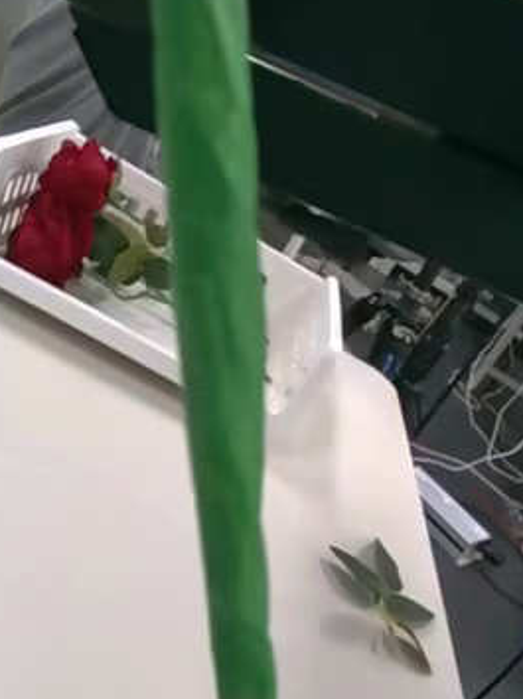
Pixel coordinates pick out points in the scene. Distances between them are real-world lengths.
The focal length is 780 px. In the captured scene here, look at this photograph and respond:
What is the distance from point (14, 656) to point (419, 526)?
1.624 ft

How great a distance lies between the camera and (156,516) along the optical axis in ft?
1.865

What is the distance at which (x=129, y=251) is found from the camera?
80.3cm

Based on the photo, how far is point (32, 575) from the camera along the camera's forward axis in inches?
17.86

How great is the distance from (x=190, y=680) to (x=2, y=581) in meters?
0.124

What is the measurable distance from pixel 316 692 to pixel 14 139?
0.564 meters

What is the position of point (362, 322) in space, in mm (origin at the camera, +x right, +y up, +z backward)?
(188, 47, -1454)

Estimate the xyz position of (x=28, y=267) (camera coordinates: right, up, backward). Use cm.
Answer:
(-21.6, 7.5, -73.7)

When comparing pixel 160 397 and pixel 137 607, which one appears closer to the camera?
pixel 137 607

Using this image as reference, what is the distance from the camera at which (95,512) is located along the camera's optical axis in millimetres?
536

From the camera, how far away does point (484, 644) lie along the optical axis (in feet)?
7.105

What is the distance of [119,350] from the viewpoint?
0.723 m

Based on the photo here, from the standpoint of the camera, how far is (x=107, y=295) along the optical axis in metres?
0.840

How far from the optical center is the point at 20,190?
80.3cm

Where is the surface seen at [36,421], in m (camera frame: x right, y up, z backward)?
(-0.172, -0.056, -0.595)

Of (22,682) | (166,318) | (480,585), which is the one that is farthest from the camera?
(480,585)

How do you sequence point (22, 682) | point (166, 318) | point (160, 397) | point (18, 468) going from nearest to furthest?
1. point (22, 682)
2. point (18, 468)
3. point (160, 397)
4. point (166, 318)

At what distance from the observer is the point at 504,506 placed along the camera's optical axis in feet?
10.268

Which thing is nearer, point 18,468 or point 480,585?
point 18,468

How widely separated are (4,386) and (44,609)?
8.95 inches

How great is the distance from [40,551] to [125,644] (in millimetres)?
81

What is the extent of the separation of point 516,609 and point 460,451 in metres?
1.034

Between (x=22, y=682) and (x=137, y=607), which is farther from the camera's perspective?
(x=137, y=607)
